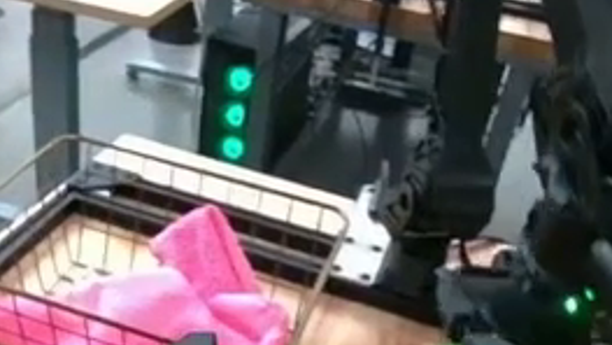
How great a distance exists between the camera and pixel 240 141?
2.444 meters

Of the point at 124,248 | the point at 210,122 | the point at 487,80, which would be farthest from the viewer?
the point at 210,122

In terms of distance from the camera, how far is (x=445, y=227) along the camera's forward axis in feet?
2.275

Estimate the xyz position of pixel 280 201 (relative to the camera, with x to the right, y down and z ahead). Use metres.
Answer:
(-0.030, 0.035, 0.872)

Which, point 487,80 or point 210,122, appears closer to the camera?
point 487,80

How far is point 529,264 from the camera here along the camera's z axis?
0.528 meters

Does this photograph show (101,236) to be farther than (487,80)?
Yes

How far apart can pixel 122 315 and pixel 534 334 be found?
31.1 cm

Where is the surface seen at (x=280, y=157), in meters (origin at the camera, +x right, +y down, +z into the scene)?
(-0.092, -0.048, 2.667)

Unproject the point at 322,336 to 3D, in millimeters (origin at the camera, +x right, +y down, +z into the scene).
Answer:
(15, 155, 699)

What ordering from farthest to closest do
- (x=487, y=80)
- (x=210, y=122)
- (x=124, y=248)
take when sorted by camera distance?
(x=210, y=122), (x=124, y=248), (x=487, y=80)

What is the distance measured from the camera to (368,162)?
9.098 feet

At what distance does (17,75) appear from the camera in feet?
10.298

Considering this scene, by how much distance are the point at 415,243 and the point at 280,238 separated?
16.4 centimetres

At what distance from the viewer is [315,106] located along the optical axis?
9.602 feet

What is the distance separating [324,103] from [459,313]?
2.447 meters

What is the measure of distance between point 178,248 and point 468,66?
11.99 inches

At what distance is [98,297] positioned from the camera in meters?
0.595

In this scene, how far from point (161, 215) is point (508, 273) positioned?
1.284 ft

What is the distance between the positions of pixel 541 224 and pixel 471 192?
166 mm

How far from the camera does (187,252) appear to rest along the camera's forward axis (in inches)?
27.16

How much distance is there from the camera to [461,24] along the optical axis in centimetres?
63.0
